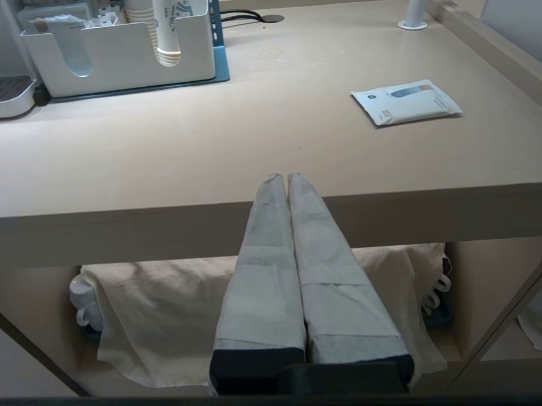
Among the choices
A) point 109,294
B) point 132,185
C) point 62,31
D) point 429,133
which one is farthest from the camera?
point 109,294

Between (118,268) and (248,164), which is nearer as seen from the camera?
(248,164)

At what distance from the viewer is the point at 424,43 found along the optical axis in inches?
27.64

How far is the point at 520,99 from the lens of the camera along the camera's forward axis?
53.9 cm

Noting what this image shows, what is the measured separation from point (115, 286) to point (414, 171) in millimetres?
596

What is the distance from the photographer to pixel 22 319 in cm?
60.9

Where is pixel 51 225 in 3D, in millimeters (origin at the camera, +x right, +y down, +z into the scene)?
(-258, 27, 416)

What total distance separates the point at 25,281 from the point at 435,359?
2.636 feet

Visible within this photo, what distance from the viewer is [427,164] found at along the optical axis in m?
0.44

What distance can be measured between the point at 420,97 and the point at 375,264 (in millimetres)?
315

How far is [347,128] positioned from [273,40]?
355 mm

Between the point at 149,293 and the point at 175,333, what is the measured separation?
0.354ft

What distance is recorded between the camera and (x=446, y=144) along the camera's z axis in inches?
18.42

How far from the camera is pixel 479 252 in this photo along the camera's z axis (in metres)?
0.68

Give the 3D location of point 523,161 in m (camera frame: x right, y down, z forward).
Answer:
(0.292, -0.048, 0.439)

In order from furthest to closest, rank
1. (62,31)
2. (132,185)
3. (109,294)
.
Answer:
(109,294) > (62,31) > (132,185)

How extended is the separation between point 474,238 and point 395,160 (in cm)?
15.0

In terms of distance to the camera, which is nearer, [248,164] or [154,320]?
[248,164]

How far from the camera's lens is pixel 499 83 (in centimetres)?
57.8

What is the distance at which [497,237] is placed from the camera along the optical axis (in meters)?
0.48

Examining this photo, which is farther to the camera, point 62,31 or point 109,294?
point 109,294

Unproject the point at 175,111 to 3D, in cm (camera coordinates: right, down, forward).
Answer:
(-14.6, -14.0, 55.5)

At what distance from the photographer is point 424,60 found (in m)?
0.65
